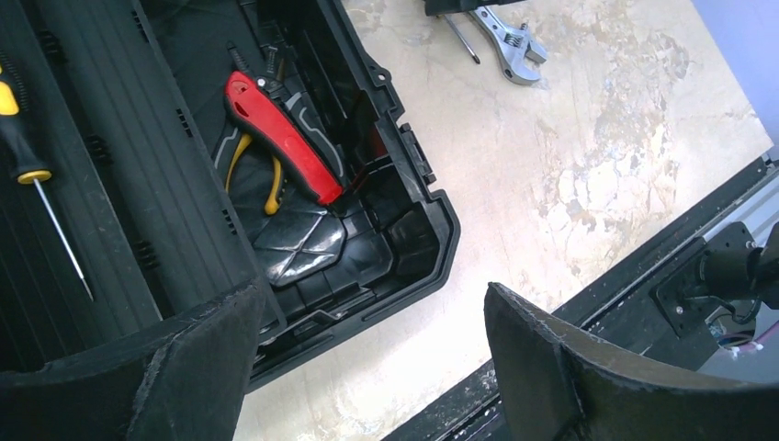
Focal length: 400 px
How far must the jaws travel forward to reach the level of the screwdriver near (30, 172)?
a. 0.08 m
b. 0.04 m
a.

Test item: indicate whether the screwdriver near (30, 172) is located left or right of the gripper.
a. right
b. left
b.

